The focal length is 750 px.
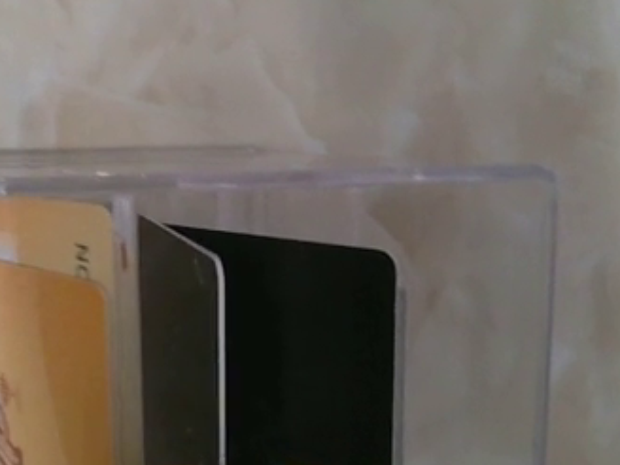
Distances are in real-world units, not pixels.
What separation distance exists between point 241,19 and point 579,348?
0.450 ft

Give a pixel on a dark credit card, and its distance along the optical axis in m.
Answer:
[180, 348], 0.097 m

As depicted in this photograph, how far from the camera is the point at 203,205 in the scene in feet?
0.520

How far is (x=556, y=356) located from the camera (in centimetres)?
21.8

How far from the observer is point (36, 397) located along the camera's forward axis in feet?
0.358

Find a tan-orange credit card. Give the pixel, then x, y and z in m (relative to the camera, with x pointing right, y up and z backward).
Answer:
(23, 367), at (-0.044, -0.021, -0.111)

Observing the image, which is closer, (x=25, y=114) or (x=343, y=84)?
(x=25, y=114)

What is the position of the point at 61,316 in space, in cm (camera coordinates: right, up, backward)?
(-3.6, -1.2, -10.4)

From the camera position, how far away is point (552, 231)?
0.692ft

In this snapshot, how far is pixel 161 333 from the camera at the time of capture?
0.102m

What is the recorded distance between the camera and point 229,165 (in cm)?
16.1

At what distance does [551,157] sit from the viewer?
0.208 m

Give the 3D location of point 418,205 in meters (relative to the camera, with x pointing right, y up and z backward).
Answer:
(0.026, 0.007, -0.187)

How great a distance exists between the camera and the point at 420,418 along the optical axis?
0.195m

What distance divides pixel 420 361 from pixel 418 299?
1.6 cm

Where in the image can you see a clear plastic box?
(155, 188)

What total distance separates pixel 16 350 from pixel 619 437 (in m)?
0.191

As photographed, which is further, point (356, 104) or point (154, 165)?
point (356, 104)

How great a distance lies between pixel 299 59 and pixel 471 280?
2.95 inches

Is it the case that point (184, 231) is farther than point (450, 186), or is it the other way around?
point (450, 186)
